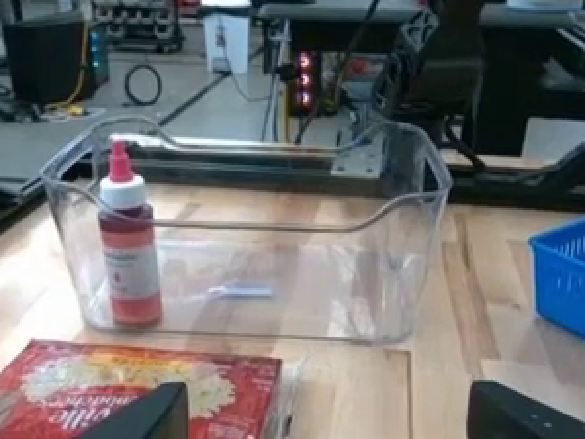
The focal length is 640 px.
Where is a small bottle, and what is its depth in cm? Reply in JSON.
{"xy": [134, 275], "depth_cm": 39.3}
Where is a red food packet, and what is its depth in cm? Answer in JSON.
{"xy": [67, 383], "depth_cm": 34.1}
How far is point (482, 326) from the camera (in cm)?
43.7
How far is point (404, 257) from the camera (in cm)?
37.4
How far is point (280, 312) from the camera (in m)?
0.410
